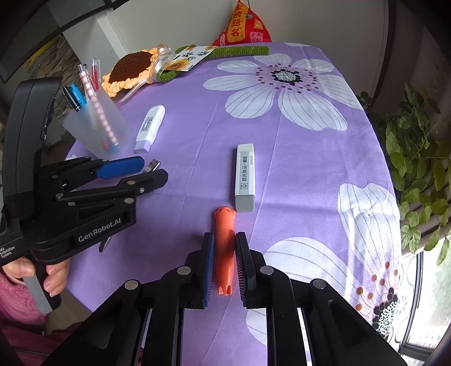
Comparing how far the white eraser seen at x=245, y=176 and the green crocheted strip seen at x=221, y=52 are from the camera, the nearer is the white eraser.
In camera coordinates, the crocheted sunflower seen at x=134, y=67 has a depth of 275 mm.
